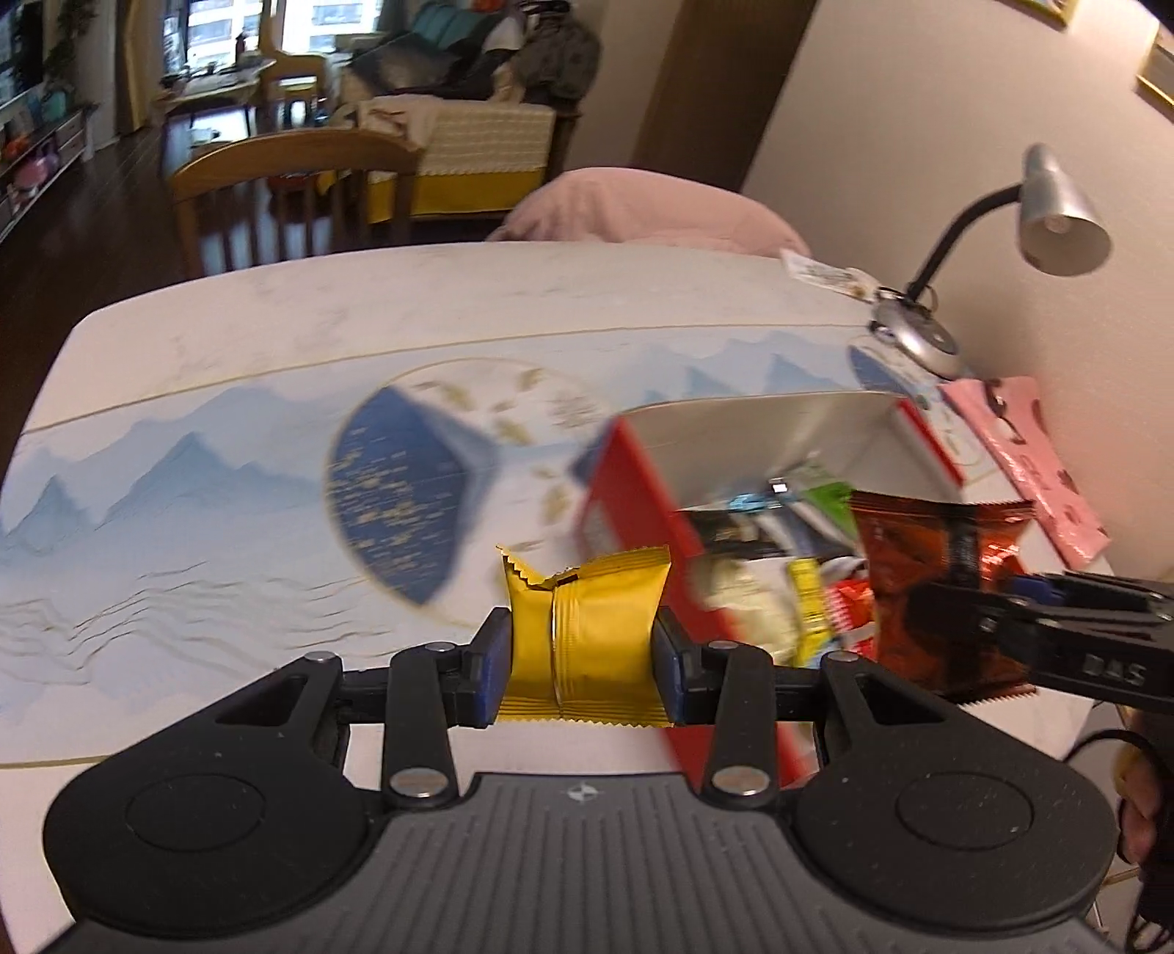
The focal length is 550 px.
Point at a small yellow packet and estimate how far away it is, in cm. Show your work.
Location: (580, 624)
Edges: (584, 564), (584, 720)
Apparent span = 720 - 564 = 156 px
Actual span ≈ 4.4 cm
Distance = focal length * actual span / apparent span = 550 * 4.4 / 156 = 15.5 cm
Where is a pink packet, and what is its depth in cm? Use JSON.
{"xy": [1004, 415], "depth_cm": 66.1}
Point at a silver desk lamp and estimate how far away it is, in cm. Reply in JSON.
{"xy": [919, 336], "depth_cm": 70.3}
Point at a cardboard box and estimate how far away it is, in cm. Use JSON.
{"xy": [674, 442], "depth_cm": 33.6}
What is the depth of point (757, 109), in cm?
201.6
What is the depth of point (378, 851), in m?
0.047
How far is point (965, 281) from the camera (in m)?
0.759
